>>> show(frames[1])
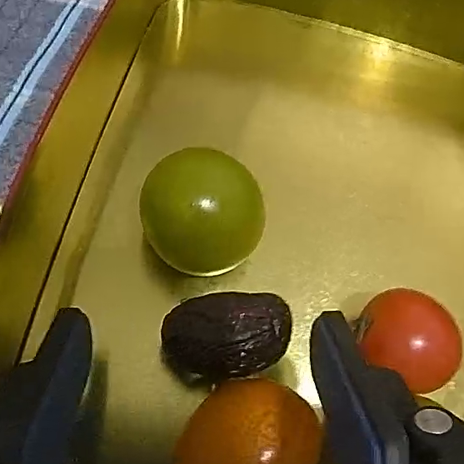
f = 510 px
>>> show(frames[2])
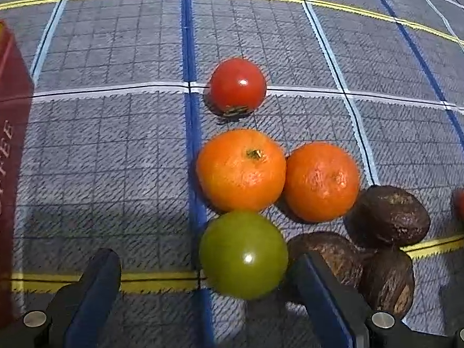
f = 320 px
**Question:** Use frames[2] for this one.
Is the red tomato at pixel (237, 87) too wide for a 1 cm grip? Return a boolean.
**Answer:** true

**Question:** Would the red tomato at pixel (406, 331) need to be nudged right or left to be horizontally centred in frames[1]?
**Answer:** left

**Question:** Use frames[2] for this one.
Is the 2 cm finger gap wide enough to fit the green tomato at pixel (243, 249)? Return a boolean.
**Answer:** false

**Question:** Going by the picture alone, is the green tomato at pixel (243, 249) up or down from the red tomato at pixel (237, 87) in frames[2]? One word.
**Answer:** down

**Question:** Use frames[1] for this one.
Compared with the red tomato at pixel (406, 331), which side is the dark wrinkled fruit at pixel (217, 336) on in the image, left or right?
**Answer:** left

